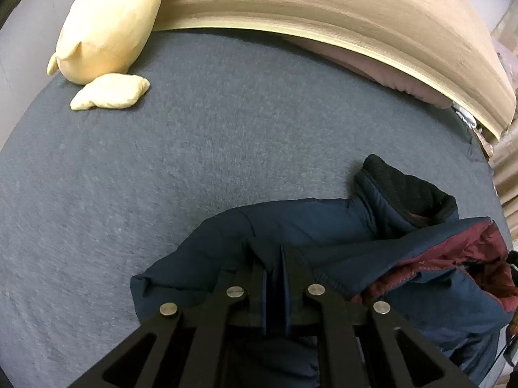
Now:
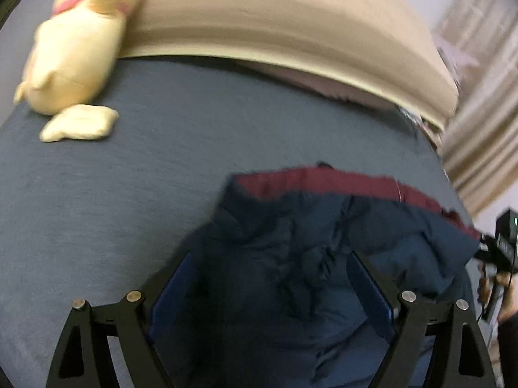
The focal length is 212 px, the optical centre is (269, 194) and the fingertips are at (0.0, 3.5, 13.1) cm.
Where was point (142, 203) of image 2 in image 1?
[163, 179]
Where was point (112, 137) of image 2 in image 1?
[142, 106]
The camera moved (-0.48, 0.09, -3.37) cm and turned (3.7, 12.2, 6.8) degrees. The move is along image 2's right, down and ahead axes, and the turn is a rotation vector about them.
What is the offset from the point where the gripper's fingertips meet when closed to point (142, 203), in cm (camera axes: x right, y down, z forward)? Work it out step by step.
Same point in image 1: (163, 179)
Lens distortion: too large to triangulate
Depth by eye ≈ 18.6 cm
Right of the camera ≈ -12.7 cm
Down from the camera ≈ 1.0 cm
From the fingertips = (right, down, depth) - fingertips = (-12.7, 1.0, 18.6) - (0.0, 3.5, 13.1) = (-12.7, -2.5, 5.5) cm
If I closed now, would that point be between the fingertips? no
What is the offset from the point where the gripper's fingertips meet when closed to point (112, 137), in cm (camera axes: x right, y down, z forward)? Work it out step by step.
Same point in image 1: (142, 106)
Lens distortion: too large to triangulate
Depth by eye ≈ 20.6 cm
Right of the camera ≈ -19.6 cm
Down from the camera ≈ -7.1 cm
From the fingertips = (right, down, depth) - fingertips = (-19.6, -7.1, 20.6) - (0.0, 3.5, 13.1) = (-19.6, -10.6, 7.5) cm
If I closed now, would that point be between the fingertips? no
